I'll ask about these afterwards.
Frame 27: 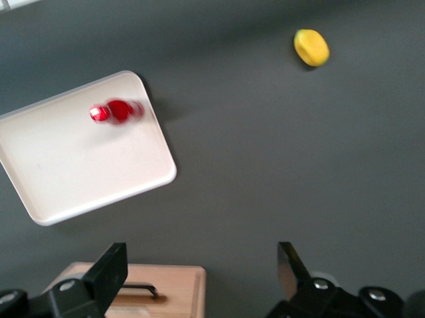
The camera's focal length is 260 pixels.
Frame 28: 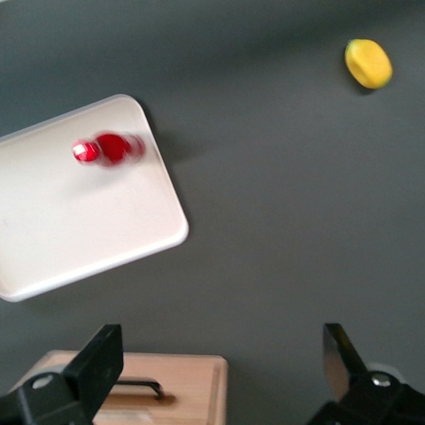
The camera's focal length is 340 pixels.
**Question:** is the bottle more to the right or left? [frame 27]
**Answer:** left

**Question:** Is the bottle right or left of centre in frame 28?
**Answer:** left

